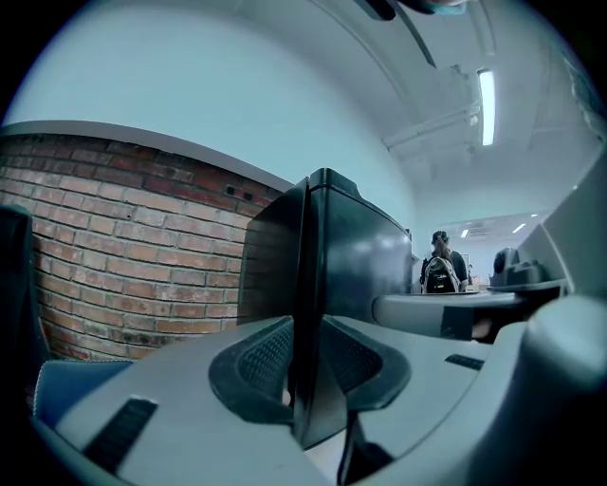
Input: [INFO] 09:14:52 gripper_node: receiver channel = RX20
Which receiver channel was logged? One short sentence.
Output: The logged receiver channel is RX20.
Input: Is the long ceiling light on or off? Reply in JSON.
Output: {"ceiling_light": "on"}
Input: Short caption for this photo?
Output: Gripper at a black boxy object by a brick wall
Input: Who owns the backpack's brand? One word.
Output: Unknown
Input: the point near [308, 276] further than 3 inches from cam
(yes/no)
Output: yes
